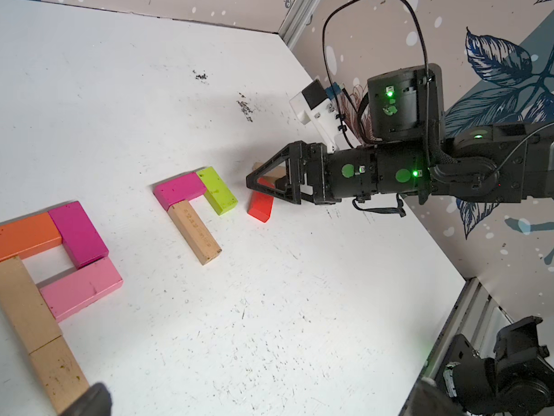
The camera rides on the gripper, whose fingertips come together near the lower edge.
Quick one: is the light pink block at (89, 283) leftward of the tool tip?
Yes.
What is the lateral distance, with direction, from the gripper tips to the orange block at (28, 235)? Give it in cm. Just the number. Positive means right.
-20.2
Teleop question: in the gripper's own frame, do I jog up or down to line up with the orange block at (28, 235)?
down
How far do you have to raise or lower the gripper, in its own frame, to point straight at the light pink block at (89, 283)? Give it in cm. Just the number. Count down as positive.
8.2
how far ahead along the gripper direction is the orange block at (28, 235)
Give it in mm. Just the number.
173
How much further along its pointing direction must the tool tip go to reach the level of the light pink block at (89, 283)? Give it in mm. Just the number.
160
